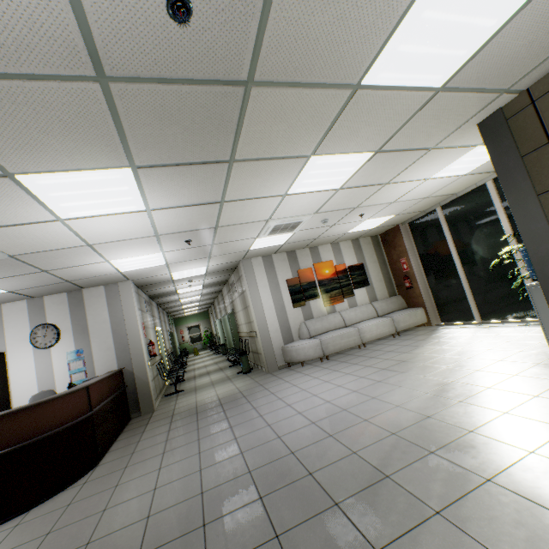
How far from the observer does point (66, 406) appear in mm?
3922

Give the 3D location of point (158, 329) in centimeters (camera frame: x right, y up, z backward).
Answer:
(-465, -221, -1098)

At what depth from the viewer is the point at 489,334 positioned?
5.74m

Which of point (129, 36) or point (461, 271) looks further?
point (461, 271)

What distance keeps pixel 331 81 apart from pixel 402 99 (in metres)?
0.95

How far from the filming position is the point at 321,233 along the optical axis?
7.38m

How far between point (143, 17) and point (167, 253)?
4.54 m

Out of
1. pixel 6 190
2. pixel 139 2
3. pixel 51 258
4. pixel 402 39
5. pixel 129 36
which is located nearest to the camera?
pixel 139 2

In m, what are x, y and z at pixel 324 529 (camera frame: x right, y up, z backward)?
(0.35, -1.79, -1.93)

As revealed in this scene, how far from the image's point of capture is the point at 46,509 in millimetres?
3240

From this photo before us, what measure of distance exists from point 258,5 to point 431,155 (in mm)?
3694

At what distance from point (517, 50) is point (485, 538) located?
3.81 metres

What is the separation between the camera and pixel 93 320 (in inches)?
263

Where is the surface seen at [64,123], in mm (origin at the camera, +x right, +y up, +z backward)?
(-1561, 1127, -2043)

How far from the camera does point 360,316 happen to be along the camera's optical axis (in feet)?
27.9

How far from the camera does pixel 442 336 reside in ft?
21.8

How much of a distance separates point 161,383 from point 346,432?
24.3 ft

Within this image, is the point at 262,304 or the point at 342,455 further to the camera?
the point at 262,304

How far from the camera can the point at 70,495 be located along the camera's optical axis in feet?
11.3

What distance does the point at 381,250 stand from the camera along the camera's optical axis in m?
9.55

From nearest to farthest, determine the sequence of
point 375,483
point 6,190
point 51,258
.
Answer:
point 375,483
point 6,190
point 51,258

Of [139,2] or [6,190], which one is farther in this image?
[6,190]

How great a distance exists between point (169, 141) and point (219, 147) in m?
0.49
